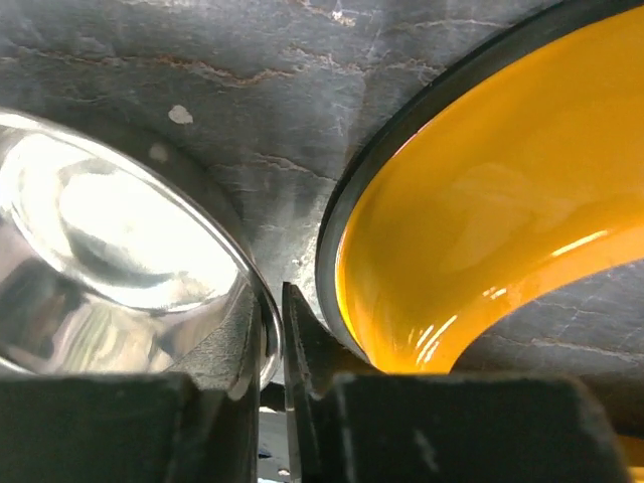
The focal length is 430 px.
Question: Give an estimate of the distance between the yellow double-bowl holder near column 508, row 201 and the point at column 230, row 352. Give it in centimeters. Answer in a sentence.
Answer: I get 7.2 cm.

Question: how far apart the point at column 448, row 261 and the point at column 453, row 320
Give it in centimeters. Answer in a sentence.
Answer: It comes to 1.6 cm.

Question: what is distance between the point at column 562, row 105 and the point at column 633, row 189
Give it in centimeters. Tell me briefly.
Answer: Around 2.4 cm, point to point.

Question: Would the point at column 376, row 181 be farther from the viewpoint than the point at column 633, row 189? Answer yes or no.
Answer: yes

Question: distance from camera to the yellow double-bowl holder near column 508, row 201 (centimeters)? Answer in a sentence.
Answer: It's 10.6 cm away.

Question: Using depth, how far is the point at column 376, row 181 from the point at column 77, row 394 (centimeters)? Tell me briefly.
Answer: Around 11.5 cm, point to point.

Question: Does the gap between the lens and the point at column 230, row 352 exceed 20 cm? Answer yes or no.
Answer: no

